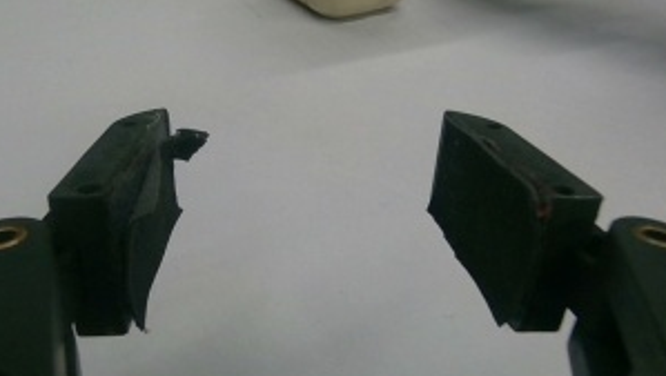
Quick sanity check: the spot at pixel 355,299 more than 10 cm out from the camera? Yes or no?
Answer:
Yes
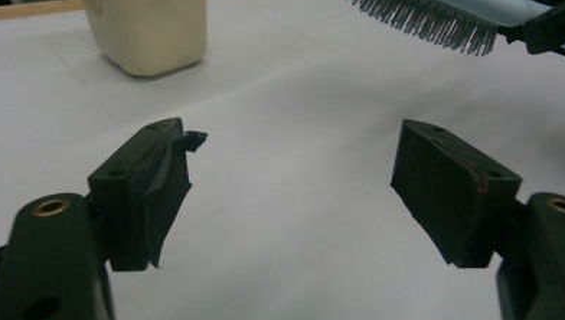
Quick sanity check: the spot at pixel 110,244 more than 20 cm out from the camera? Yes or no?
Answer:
No
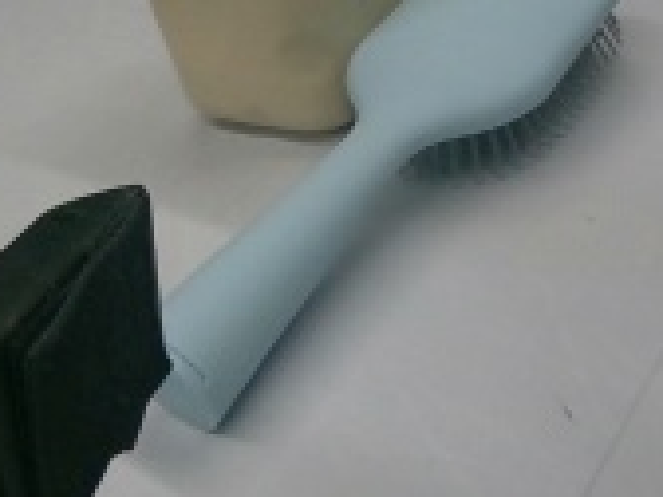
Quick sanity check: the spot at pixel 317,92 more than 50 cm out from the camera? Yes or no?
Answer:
No
